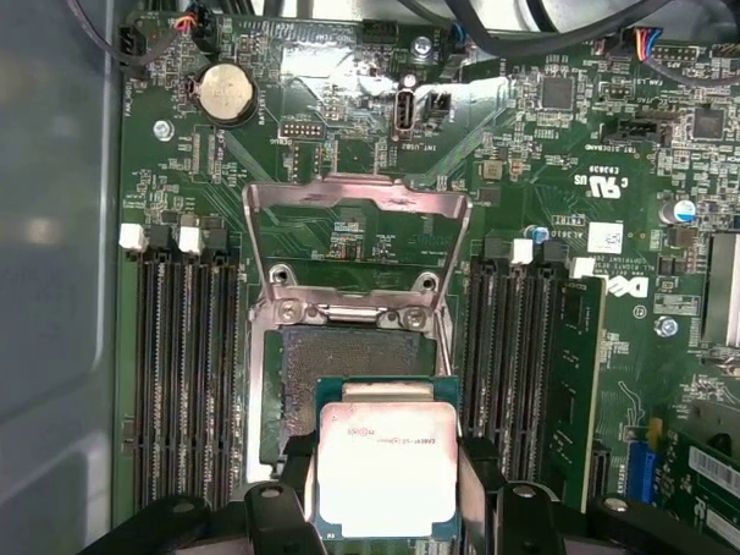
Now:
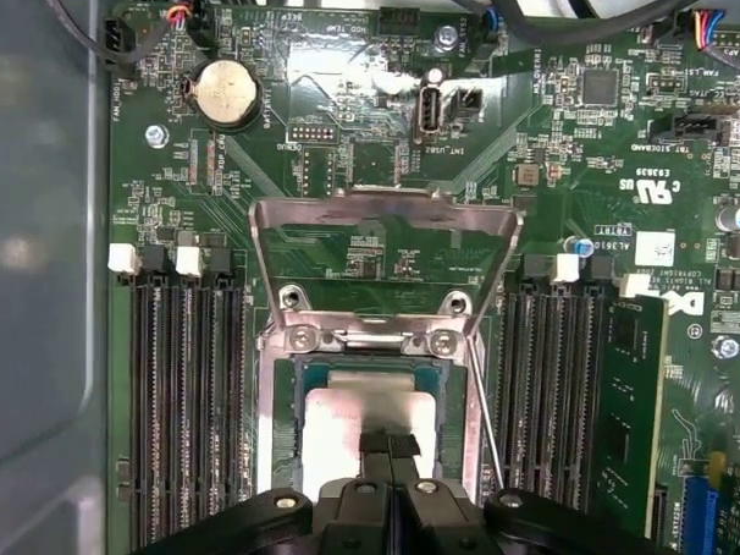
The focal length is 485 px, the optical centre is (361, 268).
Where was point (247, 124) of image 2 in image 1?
[244, 120]
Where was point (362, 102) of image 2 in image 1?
[346, 102]
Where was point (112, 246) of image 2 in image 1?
[123, 225]
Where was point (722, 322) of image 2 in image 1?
[663, 304]
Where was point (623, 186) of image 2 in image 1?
[577, 181]
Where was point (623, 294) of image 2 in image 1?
[572, 275]
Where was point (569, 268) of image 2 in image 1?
[524, 251]
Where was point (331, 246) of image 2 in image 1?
[317, 230]
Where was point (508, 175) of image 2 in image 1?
[475, 170]
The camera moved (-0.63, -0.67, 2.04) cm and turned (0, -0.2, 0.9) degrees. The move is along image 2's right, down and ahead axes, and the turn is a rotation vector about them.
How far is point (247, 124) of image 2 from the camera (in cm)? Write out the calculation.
In image 1: (244, 120)
Lens distortion: small
With the camera's turn undone = (244, 120) rotated by (0, 0.2, -0.9) degrees = (243, 122)
Parallax in x = 243 − 247 = -4 px, too small to triangulate
Depth by eye ≈ 16.1 cm
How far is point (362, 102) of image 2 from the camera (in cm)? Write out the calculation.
In image 1: (346, 102)
Lens distortion: small
With the camera's turn undone = (346, 102) rotated by (0, 0.2, -0.9) degrees = (345, 102)
Parallax in x = 345 − 362 = -17 px
Pixels from centre = 345 − 361 = -16 px
Depth = (focal length × move right − pixels from centre × move ahead) / parallax = (485 × (-0.63) − (-16) × 2.04) / (-17) = (-305.55 − (-32.64)) / (-17) = -272.91 / (-17) = 16.1 cm
